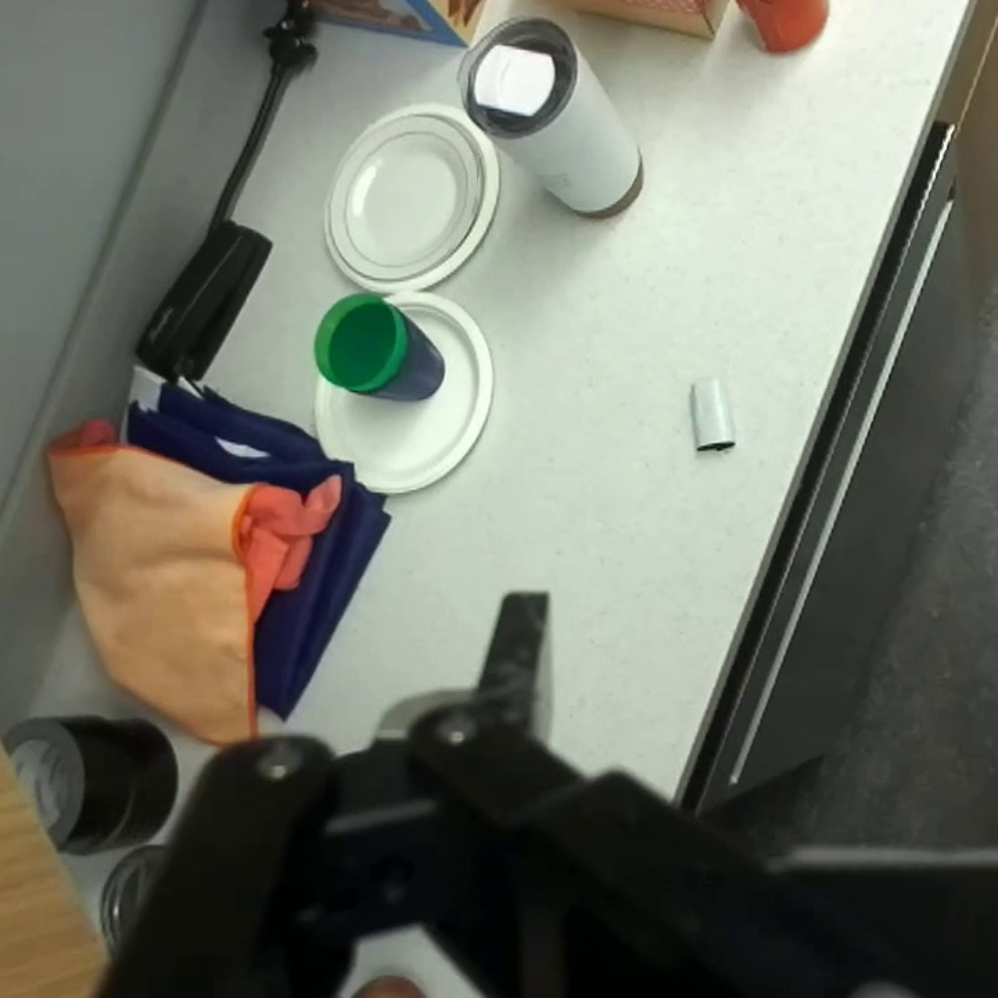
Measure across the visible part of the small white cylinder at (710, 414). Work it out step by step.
Real size ≈ 5.5 cm
Edge pixels: (707, 378), (715, 451)
Size in pixels = sqrt((715 - 707)^2 + (451 - 378)^2) = 73 px
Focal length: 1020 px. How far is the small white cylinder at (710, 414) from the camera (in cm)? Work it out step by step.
Depth = focal length * real size / size in pixels = 1020 * 5.5 / 73 = 76.8 cm
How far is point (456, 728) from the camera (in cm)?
11.5
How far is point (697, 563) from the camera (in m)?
0.744
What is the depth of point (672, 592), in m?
0.747
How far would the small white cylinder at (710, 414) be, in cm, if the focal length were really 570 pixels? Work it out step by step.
Depth = focal length * real size / size in pixels = 570 * 5.5 / 73 = 42.9 cm
